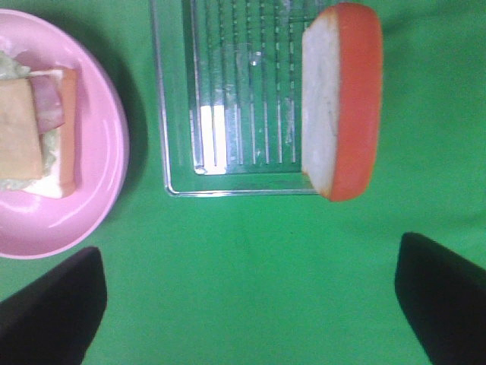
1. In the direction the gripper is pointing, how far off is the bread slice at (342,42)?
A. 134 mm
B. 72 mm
B
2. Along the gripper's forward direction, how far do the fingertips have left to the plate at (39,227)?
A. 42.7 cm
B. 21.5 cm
B
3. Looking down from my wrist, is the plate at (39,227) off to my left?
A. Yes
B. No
A
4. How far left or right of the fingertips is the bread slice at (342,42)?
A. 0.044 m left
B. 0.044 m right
B
